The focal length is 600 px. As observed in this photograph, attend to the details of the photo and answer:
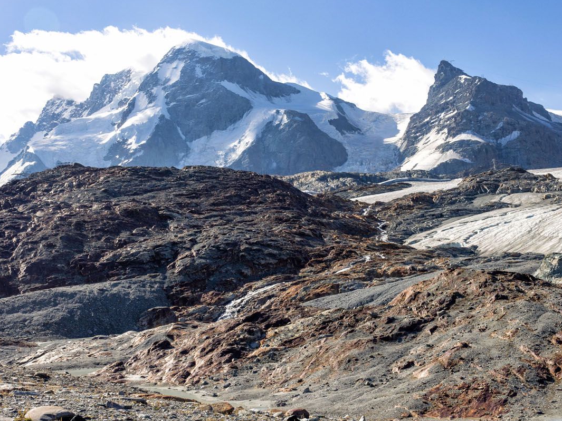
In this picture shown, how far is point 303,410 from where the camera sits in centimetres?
2224

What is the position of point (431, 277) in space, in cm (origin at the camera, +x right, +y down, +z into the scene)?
(1149, 517, 4532)

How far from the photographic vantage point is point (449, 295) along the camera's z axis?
36.4 metres

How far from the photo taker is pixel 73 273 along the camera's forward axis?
245 ft

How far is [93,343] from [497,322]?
35.2 m

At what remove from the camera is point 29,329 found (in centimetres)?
5805

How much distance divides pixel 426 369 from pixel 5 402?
58.5 ft

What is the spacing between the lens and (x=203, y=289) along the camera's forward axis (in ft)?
227

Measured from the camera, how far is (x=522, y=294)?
3365cm

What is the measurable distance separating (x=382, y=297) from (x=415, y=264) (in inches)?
866

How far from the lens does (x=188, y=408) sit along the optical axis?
23344mm

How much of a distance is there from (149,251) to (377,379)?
53.1 metres

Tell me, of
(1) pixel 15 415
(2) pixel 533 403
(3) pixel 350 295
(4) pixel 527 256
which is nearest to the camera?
(1) pixel 15 415

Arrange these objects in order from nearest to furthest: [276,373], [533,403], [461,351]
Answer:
[533,403]
[461,351]
[276,373]

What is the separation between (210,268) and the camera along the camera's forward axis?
71.8 metres

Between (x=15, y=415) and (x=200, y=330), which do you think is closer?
(x=15, y=415)

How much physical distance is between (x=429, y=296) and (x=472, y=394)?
1371 cm

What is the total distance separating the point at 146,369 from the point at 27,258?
40.3m

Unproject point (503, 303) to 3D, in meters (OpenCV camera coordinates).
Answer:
(12.29, 5.17, 32.64)

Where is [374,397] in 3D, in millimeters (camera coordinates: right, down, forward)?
(4128, 8284, 26206)

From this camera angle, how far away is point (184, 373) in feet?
126

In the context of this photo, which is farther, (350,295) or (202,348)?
(350,295)

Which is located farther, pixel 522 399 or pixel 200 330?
pixel 200 330
